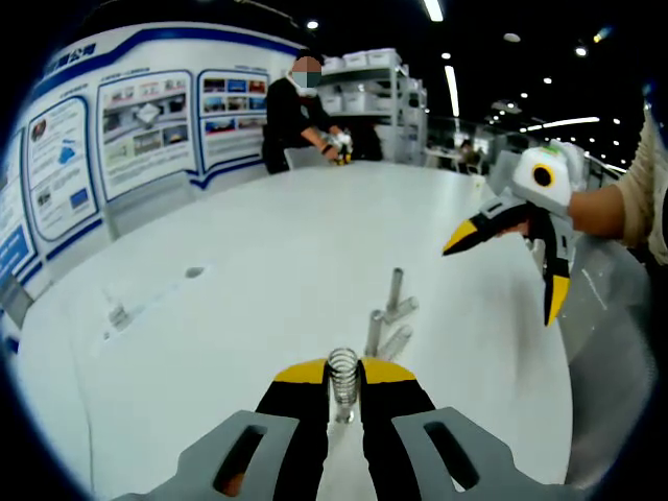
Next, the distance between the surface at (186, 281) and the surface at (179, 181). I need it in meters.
Roughly 0.697 m.

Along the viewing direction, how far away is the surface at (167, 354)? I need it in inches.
Roughly 7.4 in.

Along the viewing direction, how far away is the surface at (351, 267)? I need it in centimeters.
Roughly 35.0 cm.

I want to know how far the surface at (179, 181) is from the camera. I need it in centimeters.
Roughly 73.6 cm.

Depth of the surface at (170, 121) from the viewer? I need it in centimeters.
Roughly 122.2 cm.

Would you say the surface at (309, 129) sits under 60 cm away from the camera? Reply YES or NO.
NO.

